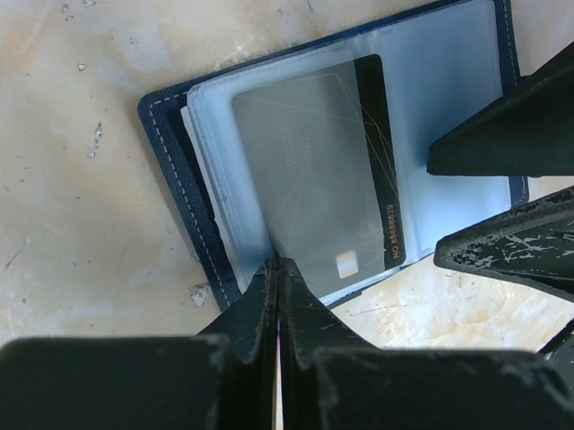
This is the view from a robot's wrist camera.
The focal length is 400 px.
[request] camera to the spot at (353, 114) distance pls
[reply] about 14.9 centimeters
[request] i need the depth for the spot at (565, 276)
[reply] about 12.0 centimeters
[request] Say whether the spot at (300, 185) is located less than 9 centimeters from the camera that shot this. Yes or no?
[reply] no
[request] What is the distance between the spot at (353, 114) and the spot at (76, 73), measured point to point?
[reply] about 9.2 centimeters
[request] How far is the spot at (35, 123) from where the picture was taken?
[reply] about 11.6 centimeters
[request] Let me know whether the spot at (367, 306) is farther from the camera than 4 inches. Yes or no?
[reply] yes
